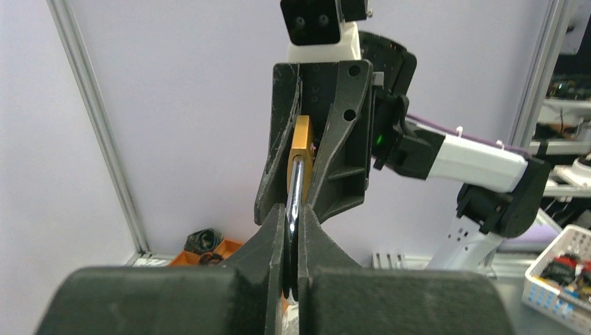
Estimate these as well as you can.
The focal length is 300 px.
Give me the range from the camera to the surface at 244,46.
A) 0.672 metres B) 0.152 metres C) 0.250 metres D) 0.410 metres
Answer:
A) 0.672 metres
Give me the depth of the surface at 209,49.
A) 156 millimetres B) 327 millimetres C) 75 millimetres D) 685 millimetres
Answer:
D) 685 millimetres
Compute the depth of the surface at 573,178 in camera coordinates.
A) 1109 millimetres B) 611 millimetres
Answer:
A) 1109 millimetres
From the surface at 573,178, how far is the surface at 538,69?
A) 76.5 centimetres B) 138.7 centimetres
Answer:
A) 76.5 centimetres
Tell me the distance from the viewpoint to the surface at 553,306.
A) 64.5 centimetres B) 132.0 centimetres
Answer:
A) 64.5 centimetres
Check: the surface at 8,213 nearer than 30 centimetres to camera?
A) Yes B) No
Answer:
B) No
